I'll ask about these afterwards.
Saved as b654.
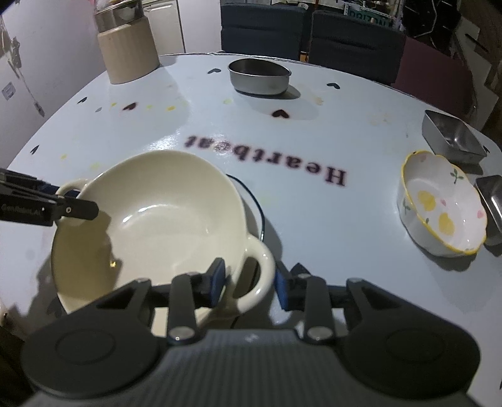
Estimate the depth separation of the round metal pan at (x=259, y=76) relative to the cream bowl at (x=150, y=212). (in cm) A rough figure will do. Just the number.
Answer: 12
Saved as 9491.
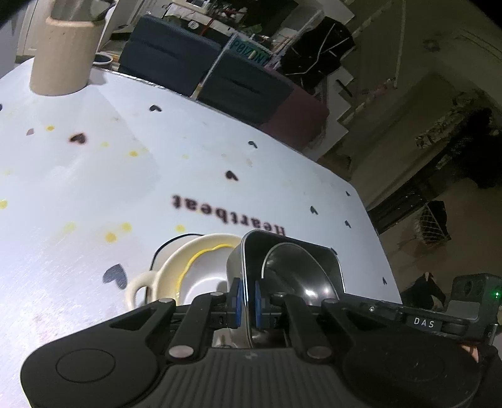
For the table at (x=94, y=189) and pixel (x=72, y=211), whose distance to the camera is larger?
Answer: table at (x=94, y=189)
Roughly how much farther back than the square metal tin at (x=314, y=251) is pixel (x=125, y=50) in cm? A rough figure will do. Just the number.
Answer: 40
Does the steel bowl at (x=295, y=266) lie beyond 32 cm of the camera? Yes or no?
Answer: no
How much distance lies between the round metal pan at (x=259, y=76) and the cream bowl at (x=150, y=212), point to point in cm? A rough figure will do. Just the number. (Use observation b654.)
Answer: 28
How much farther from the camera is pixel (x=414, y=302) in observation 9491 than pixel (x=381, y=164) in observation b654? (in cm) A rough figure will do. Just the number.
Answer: 125
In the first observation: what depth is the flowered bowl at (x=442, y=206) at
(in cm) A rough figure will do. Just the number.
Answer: 25
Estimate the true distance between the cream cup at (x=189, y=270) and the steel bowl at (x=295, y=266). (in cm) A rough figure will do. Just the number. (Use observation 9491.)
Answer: 10
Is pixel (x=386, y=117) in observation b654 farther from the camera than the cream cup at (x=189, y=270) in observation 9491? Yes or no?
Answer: yes
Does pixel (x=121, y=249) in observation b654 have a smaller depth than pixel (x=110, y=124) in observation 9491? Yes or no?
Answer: yes
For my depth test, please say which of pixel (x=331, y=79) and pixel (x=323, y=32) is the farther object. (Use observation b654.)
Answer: pixel (x=323, y=32)
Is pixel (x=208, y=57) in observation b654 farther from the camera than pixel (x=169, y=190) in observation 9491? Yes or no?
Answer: yes
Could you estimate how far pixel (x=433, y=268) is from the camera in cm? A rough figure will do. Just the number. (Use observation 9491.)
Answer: 171
